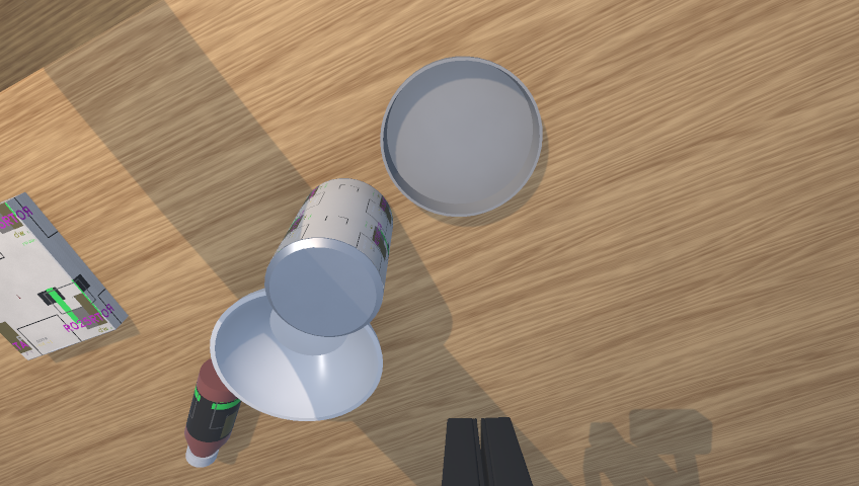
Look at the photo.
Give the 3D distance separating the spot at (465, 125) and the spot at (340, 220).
roughly 12.1 cm
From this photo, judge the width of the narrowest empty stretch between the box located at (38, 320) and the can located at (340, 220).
roughly 19.1 cm
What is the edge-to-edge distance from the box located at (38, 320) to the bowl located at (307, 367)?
roughly 9.7 cm
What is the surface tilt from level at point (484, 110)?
roughly 0°
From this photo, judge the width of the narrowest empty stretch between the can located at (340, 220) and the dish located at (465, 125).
roughly 1.8 cm
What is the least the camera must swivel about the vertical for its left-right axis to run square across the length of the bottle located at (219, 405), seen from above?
roughly 23°
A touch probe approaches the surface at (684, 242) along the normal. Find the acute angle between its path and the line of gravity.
roughly 0°
